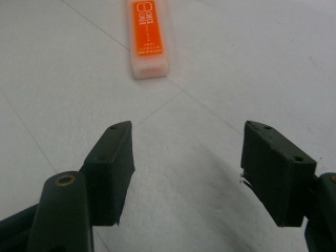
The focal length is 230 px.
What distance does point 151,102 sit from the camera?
152 mm

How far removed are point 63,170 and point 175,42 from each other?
126 millimetres

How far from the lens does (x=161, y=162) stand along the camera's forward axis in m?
0.129

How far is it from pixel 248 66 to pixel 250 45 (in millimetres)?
23

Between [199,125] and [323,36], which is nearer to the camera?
[199,125]

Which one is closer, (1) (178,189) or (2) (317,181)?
(2) (317,181)

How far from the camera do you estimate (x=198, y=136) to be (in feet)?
0.448

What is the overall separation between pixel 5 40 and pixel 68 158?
14.2cm

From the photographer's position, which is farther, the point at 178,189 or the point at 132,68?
the point at 132,68

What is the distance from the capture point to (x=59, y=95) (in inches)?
6.30

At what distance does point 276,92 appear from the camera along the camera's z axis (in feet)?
0.495

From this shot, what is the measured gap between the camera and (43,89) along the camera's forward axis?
0.164 m

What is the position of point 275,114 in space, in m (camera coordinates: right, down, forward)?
(0.067, -0.007, 0.142)

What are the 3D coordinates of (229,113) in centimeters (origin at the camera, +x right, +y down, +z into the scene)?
(3.9, -0.8, 14.4)

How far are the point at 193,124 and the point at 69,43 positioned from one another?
129 millimetres

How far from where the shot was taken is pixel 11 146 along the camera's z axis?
14.0 cm

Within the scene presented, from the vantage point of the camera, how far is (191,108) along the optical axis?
147mm

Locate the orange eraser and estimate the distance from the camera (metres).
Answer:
[147,36], 0.164 metres
